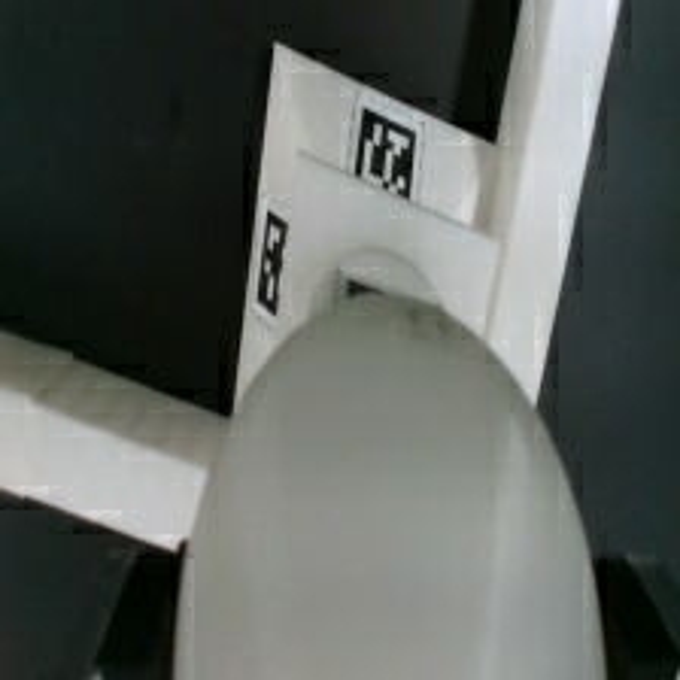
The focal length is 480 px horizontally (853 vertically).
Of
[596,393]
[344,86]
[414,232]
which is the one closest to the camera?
[414,232]

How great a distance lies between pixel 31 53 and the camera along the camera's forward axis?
0.177 m

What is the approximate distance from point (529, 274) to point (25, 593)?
219 mm

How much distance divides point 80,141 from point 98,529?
3.58 inches

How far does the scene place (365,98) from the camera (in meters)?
0.173

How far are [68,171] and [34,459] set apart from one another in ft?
0.203

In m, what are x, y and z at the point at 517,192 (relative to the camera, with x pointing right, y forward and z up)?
(0.057, 0.160, 0.027)

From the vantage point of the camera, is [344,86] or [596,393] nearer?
[344,86]

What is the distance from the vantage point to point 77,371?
0.186 metres

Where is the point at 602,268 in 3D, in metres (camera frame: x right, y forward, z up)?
(0.105, 0.196, 0.015)

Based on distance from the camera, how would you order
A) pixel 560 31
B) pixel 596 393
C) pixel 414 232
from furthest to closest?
pixel 596 393
pixel 560 31
pixel 414 232

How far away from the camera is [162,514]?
6.68 inches

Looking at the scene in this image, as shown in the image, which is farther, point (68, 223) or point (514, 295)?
point (68, 223)

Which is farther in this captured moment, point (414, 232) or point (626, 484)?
point (626, 484)

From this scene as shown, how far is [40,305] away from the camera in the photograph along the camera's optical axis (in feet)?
0.624

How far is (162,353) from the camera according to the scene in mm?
194

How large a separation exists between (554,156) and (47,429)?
0.585 feet

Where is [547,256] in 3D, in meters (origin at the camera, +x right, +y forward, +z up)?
(0.069, 0.163, 0.015)

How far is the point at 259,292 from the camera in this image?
0.181 meters

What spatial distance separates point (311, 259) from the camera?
0.130 meters

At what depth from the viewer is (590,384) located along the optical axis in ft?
0.665

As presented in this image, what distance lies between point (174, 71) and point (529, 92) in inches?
4.99
